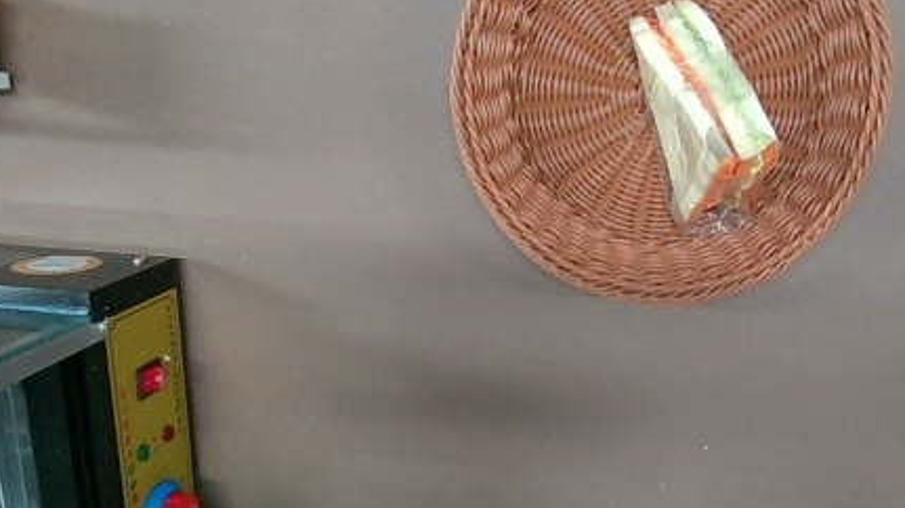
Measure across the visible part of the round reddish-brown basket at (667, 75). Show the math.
Actual size ≈ 29.1 cm
Edges: (452, 75), (891, 75)
Size in pixels = 891 - 452 = 439 px
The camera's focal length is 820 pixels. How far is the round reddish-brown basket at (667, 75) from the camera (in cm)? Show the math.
Depth = focal length × actual size / size in pixels = 820 × 29.1 / 439 = 54.4 cm
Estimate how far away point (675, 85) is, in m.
0.515
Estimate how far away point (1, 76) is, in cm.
60.8
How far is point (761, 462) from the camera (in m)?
0.662
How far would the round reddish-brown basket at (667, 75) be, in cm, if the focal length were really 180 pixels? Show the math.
Depth = focal length × actual size / size in pixels = 180 × 29.1 / 439 = 11.9 cm
